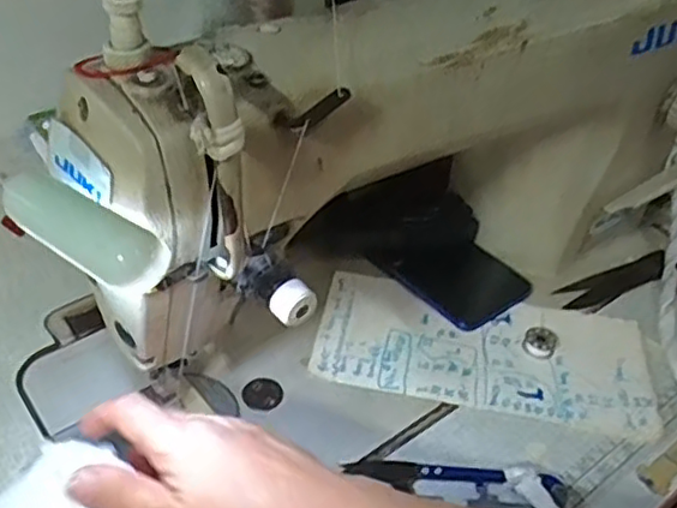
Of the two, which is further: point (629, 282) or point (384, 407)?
point (629, 282)

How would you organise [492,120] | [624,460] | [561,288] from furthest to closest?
[561,288], [624,460], [492,120]

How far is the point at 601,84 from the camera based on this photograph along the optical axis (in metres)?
0.451

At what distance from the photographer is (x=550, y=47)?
393 millimetres

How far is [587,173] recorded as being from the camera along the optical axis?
0.508 meters

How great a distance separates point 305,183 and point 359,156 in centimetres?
3.3

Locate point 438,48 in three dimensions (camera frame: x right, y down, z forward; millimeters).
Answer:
(49, -99, 348)

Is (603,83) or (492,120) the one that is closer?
(492,120)

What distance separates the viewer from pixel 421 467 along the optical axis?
16.11 inches

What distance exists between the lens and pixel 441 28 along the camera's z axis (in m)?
0.357

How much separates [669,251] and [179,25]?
1.551ft

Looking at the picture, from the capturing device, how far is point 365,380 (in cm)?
45.7

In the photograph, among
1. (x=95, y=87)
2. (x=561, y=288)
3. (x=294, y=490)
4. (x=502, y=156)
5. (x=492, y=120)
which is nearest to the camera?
(x=95, y=87)

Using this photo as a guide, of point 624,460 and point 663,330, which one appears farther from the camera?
point 663,330

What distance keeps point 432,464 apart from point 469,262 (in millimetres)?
199

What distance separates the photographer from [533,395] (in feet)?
1.507

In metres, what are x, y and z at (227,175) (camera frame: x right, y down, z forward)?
(-0.041, -0.029, 0.268)

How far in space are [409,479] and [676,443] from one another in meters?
0.169

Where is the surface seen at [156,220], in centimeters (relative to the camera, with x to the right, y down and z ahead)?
(-7.1, -1.3, 28.1)

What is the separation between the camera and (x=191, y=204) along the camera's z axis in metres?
0.288

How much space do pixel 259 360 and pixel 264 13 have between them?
35.1cm

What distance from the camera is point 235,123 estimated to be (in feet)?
0.837

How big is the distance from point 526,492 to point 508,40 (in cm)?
24.0
